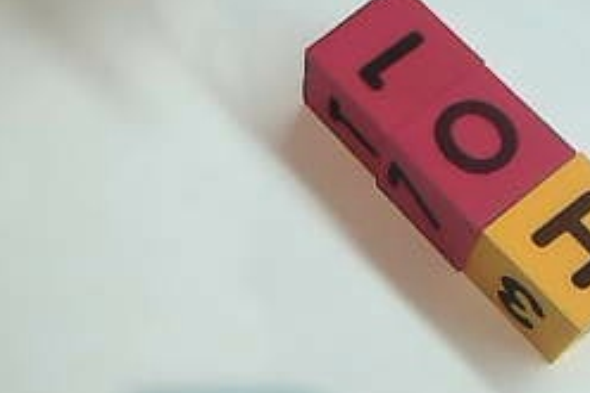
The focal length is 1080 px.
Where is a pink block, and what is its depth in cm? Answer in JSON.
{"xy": [474, 151], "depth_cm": 39.2}
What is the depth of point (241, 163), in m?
0.47
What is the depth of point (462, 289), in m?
0.44
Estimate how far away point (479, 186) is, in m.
0.39
